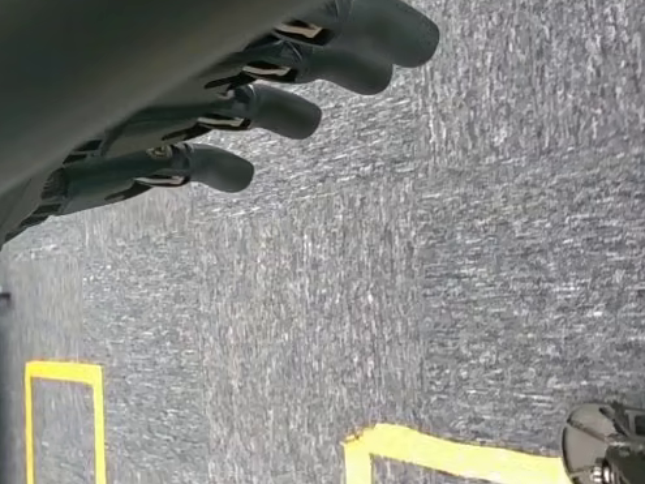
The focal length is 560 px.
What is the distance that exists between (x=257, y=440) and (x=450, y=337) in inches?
14.84

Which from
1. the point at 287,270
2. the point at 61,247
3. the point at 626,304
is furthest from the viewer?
the point at 61,247

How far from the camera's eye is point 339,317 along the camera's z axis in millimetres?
751

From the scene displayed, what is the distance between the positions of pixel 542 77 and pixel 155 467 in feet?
3.024

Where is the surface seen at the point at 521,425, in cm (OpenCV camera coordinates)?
(20.7, 19.2, 59.4)

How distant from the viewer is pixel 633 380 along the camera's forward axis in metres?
0.525

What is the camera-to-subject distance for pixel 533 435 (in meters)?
0.586

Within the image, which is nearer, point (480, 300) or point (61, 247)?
point (480, 300)

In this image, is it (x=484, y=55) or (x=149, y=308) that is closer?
(x=484, y=55)

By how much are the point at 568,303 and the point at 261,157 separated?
0.478 metres

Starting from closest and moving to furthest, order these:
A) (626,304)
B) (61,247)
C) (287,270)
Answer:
1. (626,304)
2. (287,270)
3. (61,247)

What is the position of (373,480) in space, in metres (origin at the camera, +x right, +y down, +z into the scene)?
(0.064, 0.304, 0.718)

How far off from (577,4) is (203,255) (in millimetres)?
644

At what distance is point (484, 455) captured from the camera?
621 millimetres

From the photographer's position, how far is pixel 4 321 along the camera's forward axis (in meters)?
1.518

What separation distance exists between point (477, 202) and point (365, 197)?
152 mm

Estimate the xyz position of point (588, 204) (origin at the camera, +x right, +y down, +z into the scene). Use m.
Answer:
(0.256, -0.037, 0.549)

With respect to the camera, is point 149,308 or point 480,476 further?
point 149,308

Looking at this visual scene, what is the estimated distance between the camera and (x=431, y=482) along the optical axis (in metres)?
0.663

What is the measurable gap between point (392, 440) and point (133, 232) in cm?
64.8

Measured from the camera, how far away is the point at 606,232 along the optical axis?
0.539 meters

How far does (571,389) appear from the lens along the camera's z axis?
561 millimetres

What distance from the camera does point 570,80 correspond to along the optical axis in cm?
55.9
